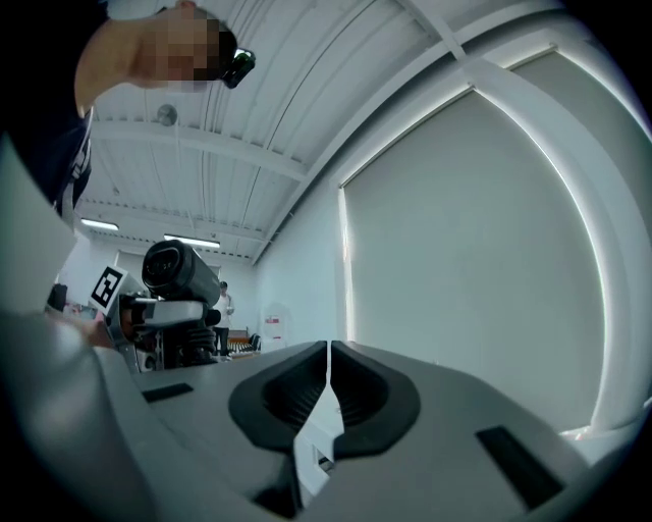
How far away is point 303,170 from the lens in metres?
1.723

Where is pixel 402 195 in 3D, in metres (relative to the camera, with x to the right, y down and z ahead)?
(0.573, -0.508, 1.047)

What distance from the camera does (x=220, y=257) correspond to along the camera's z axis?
13.534 ft

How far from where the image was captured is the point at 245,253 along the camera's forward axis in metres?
4.286

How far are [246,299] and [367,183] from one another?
14.491 feet

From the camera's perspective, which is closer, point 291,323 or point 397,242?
point 397,242

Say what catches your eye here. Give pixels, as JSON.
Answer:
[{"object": "dryer", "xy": [179, 270]}]

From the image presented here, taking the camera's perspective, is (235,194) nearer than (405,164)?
No

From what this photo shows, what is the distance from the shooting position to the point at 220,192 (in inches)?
79.04

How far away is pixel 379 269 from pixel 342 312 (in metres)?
0.459

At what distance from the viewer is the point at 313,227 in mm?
1800

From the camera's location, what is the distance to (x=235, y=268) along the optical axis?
428.4 centimetres

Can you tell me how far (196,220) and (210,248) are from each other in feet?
5.211

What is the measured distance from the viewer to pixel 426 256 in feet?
2.804

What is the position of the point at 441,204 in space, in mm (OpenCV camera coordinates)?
(715, -362, 802)

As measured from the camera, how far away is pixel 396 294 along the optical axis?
38.52 inches

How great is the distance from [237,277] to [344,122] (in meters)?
4.578
